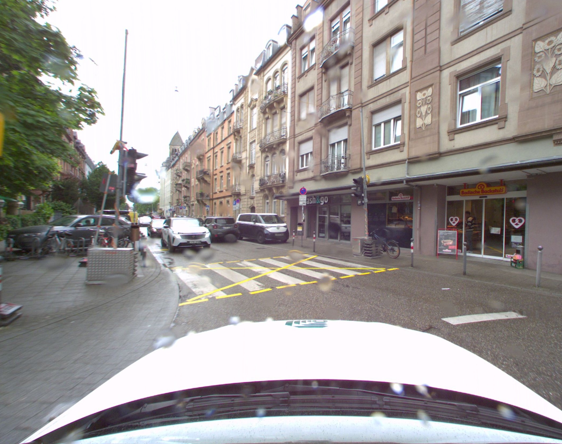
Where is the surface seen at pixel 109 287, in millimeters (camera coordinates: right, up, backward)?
(-3865, -1469, -6249)

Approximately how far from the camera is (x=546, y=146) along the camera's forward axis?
23.8 ft

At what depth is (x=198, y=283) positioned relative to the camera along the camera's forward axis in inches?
257

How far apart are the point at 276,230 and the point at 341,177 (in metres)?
5.06

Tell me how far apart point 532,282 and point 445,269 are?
2057mm

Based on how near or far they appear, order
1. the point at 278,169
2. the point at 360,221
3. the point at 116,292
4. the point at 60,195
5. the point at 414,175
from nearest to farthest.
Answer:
the point at 116,292, the point at 414,175, the point at 360,221, the point at 278,169, the point at 60,195

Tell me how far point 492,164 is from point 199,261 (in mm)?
11063

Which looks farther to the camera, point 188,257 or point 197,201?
point 197,201

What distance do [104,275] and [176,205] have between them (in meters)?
57.6

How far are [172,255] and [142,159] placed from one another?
598 centimetres

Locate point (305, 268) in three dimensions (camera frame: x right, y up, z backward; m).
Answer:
(0.78, -1.44, -8.15)

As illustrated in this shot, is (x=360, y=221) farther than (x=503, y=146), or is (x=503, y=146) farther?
(x=360, y=221)

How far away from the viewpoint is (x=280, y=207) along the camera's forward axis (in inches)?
877

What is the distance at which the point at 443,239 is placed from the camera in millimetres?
9593

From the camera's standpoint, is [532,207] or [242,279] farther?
[532,207]

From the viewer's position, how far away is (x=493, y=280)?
638cm

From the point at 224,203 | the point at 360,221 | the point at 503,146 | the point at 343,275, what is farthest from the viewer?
the point at 224,203

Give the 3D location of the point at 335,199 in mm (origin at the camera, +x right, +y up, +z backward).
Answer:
(3881, 1567, -17863)

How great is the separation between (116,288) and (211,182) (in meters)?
35.1

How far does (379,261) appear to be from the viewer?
9.31 meters

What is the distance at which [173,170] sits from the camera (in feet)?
203

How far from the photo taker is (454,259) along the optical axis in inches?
358

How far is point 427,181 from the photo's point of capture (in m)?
9.62
